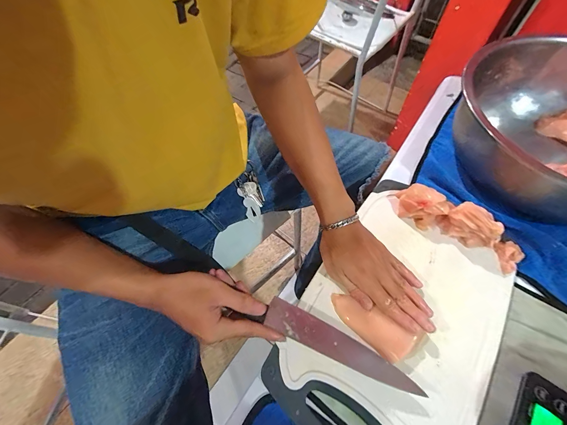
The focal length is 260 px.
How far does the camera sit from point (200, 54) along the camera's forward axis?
22.4cm

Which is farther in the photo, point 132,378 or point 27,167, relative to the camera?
point 132,378

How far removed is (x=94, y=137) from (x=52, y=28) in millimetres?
83

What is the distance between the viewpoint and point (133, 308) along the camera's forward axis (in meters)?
0.347

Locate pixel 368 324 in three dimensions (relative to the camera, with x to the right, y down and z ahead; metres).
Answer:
(0.110, 0.146, 0.341)

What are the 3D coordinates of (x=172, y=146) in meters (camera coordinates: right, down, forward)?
(-0.120, -0.072, 0.284)

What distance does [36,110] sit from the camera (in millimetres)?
187

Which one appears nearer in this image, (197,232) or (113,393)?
(113,393)

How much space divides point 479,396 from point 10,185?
522 mm

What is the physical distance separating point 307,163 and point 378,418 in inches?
12.54

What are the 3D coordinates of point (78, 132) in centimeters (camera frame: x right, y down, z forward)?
(-16.8, -6.5, 21.5)

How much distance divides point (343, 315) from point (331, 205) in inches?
5.89

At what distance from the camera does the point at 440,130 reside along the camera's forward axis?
20.23 inches

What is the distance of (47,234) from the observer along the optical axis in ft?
0.992

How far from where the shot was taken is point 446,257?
0.394 meters

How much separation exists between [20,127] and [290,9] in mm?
247

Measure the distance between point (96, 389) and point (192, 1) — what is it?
41.0 cm

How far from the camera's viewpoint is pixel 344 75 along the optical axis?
4.648 feet

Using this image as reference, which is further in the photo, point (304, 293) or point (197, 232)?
point (197, 232)

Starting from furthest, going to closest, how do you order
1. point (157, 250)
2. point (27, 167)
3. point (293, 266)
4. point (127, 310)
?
point (293, 266)
point (157, 250)
point (127, 310)
point (27, 167)

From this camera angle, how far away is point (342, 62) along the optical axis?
1447 mm

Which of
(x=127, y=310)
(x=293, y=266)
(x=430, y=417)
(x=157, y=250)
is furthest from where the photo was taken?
(x=293, y=266)

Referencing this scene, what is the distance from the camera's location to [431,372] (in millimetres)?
321
